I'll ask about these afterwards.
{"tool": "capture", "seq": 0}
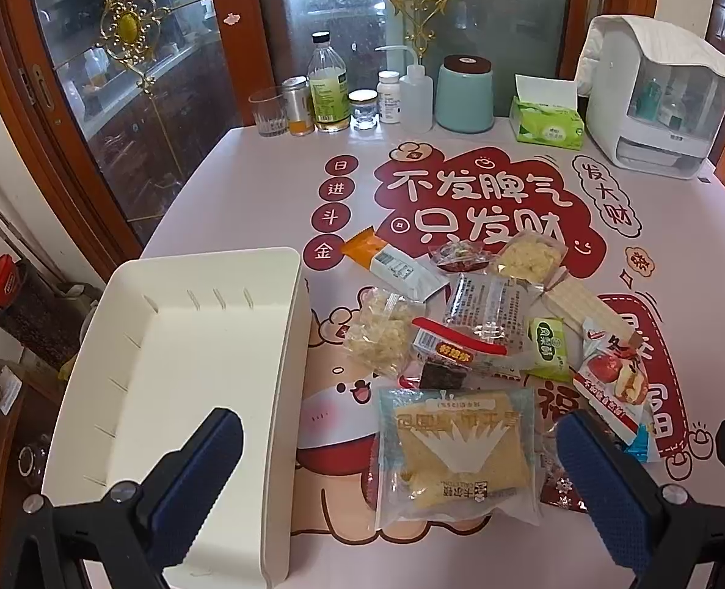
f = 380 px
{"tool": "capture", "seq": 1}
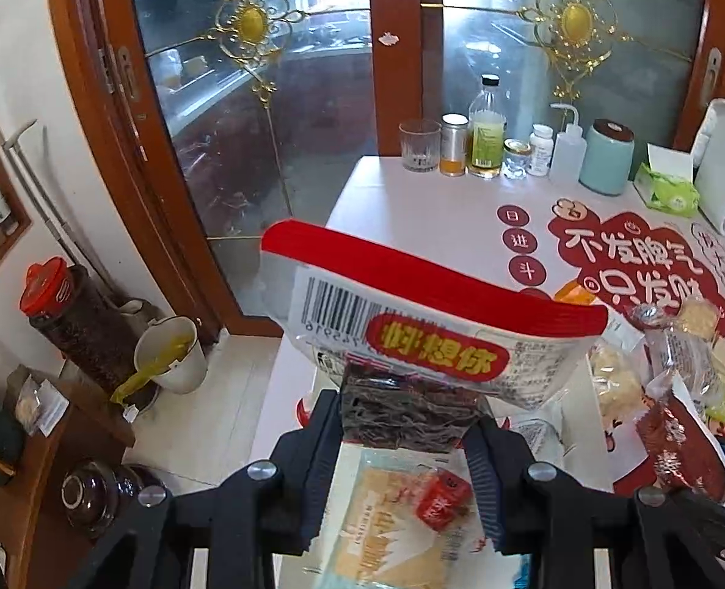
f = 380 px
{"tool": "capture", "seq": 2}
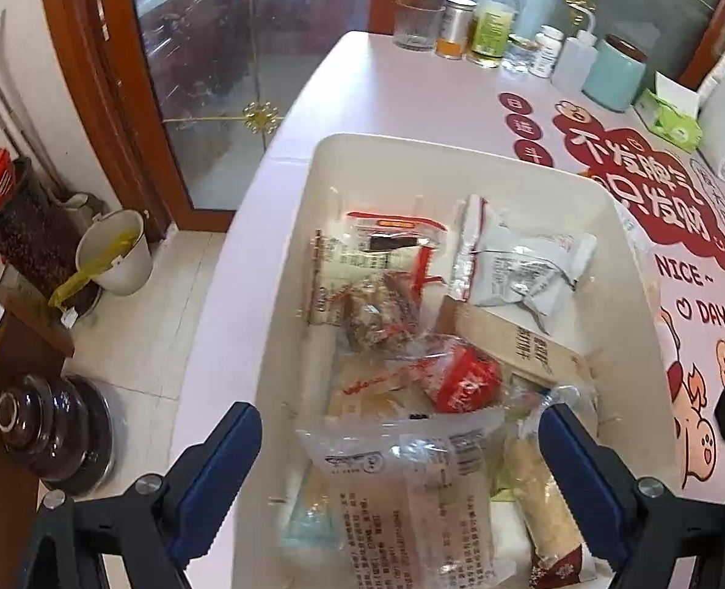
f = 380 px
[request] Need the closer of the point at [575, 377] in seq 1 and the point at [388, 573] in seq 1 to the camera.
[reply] the point at [388, 573] in seq 1
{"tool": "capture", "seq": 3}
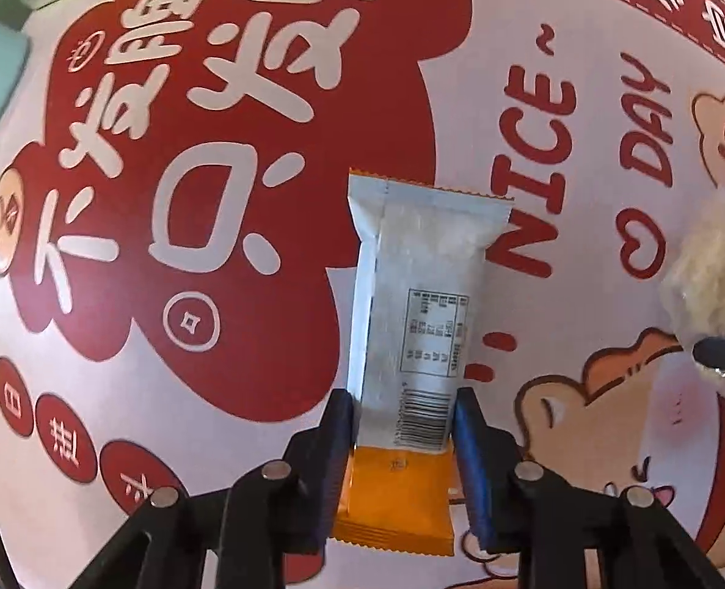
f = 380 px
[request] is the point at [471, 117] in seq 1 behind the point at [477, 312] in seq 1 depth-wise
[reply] yes
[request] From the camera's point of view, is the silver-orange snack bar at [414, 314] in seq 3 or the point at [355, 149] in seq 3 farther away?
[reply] the point at [355, 149] in seq 3
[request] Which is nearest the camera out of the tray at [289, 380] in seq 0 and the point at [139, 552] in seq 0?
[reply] the point at [139, 552] in seq 0
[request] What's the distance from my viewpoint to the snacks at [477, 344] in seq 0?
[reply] roughly 29.7 cm
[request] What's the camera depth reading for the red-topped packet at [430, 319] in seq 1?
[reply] roughly 7.5 cm
